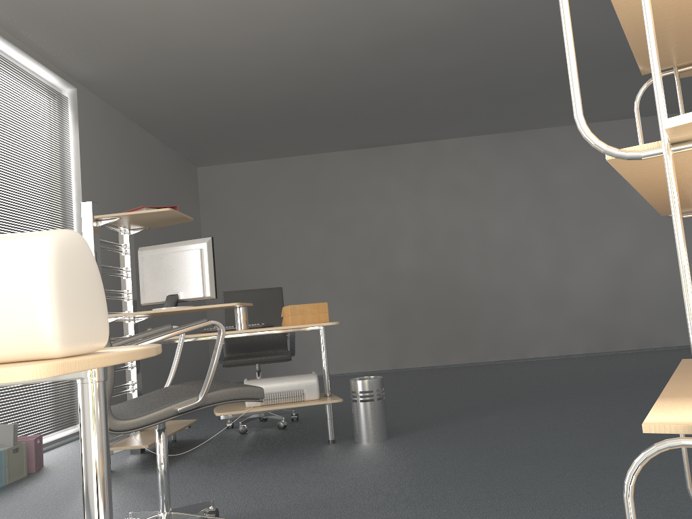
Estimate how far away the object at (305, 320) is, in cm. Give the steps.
Endpoints: (282, 321), (328, 317)
Actual size ≈ 27.9 cm
Apparent size = √((328 − 282)² + (321 − 317)²) = 46 px
Focal length ≈ 600 px
Distance from the camera = focal length × actual size / apparent size = 600 × 27.9 / 46 = 363.9 cm
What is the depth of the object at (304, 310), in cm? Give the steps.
Endpoints: (281, 311), (328, 308)
Actual size ≈ 27.7 cm
Apparent size = √((328 − 281)² + (311 − 308)²) = 47 px
Distance from the camera = focal length × actual size / apparent size = 600 × 27.7 / 47 = 353.6 cm
